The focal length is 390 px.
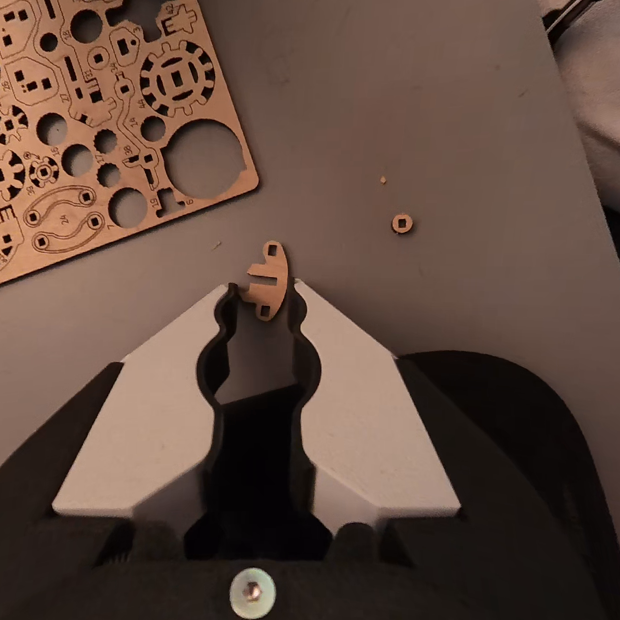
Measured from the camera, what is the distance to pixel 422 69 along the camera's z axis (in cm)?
16.0

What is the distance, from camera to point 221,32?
156 millimetres

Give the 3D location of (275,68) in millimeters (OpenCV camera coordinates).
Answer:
(-15, -95, 157)

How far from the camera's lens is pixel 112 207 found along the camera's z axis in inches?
6.00

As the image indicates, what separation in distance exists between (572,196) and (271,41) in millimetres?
130

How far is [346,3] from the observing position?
0.521ft

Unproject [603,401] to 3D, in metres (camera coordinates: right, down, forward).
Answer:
(0.107, 0.035, 0.160)

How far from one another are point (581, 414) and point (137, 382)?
16.0 centimetres

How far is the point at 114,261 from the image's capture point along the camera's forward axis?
15.2 centimetres

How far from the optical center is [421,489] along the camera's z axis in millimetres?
68

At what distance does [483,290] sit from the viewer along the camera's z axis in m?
0.159

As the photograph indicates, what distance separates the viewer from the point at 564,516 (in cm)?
13.9

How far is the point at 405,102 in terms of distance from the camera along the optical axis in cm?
15.9

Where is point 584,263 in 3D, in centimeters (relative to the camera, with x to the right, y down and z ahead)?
(10.0, -1.7, 16.1)

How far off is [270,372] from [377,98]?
115mm
